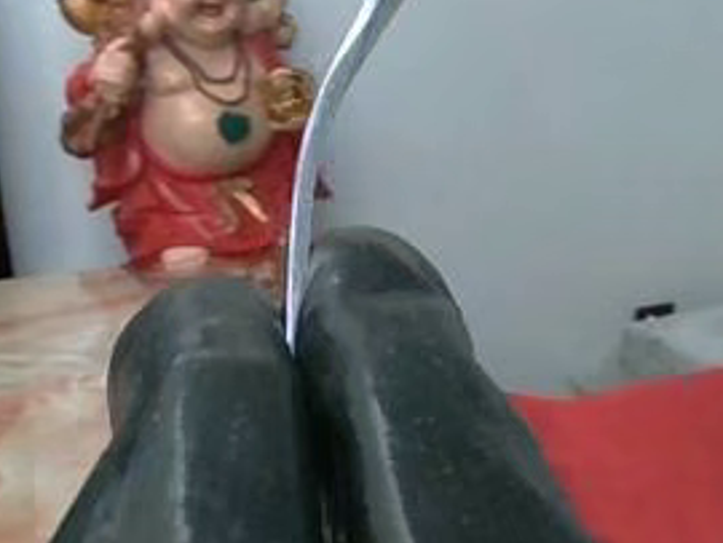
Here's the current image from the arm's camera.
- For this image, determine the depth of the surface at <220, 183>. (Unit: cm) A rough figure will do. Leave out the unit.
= 131
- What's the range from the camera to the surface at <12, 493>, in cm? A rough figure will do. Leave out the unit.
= 47
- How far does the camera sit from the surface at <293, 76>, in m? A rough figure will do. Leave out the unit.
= 1.31
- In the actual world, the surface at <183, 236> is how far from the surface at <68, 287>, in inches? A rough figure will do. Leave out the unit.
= 17
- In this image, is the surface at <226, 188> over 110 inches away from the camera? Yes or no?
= No.
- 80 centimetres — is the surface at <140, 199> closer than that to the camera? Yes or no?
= No.
